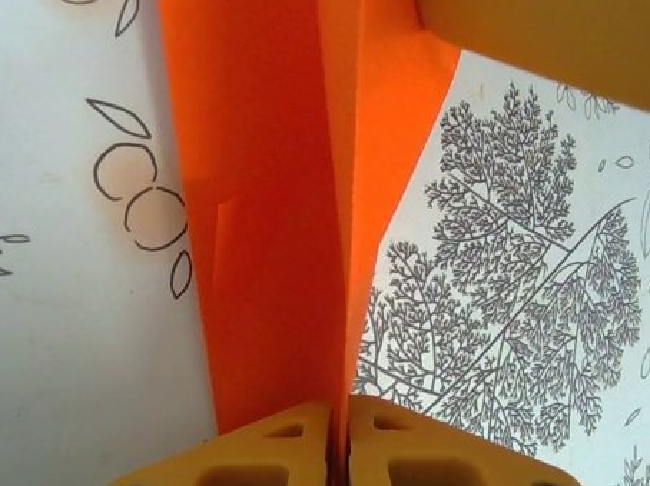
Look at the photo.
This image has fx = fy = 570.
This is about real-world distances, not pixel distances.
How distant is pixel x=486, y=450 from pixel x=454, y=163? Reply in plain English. It comes to 0.061 meters.
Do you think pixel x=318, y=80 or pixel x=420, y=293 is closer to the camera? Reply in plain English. Should be pixel x=318, y=80.
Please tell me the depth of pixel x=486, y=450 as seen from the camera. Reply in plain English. That's 0.072 meters.
